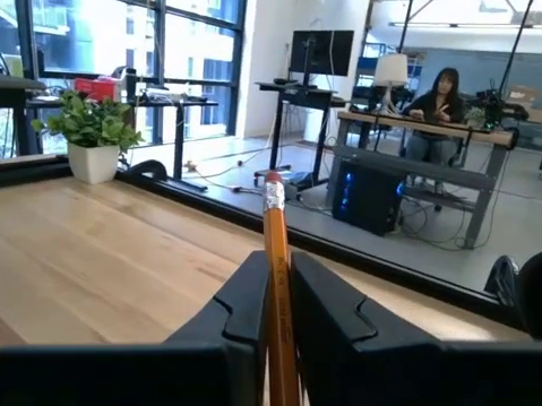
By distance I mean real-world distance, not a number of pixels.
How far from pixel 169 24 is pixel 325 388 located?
5.264 metres

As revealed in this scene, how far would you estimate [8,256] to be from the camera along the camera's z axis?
0.391 m

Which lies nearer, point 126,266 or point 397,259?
point 126,266

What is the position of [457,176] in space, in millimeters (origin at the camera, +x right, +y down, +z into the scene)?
(1444, -202, 2948)

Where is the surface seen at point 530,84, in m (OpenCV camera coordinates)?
(2.967, -1.366, 4.401)

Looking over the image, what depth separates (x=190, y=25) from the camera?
487.2cm

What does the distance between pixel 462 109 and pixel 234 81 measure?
3723mm

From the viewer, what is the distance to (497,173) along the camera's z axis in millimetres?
2909

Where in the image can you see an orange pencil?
(274, 260)

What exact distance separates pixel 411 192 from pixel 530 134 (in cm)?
285.1

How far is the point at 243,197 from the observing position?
3.489m

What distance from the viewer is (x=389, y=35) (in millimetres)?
4972

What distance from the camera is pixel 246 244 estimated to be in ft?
1.641

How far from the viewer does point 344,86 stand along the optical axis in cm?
425.8

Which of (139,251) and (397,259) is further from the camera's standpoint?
(397,259)

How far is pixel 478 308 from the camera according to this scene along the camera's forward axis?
41.2 centimetres

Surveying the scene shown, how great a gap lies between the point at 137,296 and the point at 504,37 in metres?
5.282

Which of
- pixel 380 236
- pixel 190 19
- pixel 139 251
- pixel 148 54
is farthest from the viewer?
pixel 190 19
